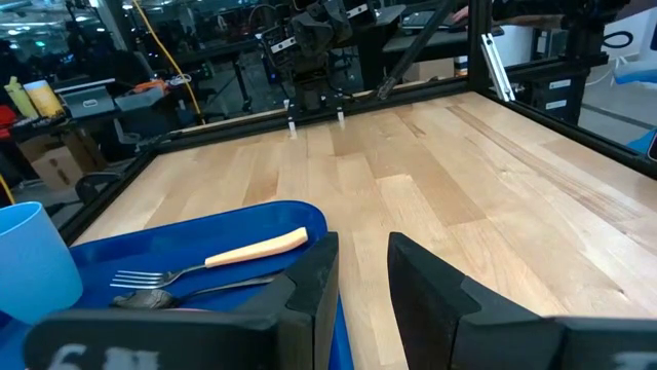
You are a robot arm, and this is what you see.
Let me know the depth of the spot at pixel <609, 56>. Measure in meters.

Approximately 0.762 meters.

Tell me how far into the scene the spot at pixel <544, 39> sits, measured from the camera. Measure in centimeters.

Around 303.2 centimeters.

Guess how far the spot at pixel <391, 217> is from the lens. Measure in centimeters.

It's roughly 39.1 centimeters from the lens.

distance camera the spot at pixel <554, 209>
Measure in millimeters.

About 351 millimeters.

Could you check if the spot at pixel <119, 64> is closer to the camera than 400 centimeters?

Yep

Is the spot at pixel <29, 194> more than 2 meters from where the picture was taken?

Yep

